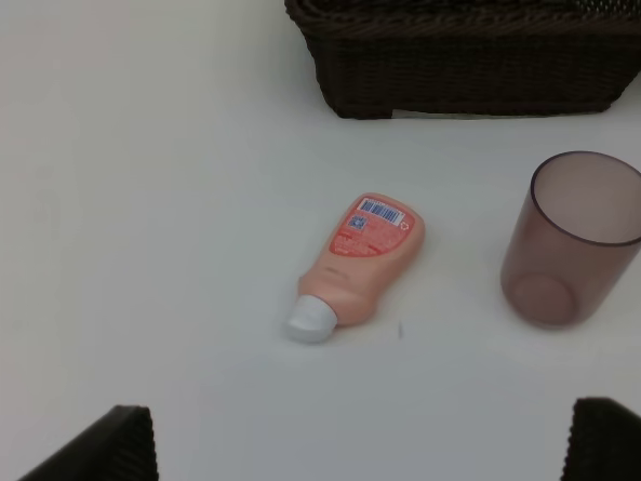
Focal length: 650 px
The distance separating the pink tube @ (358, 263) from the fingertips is 11.5 inches.
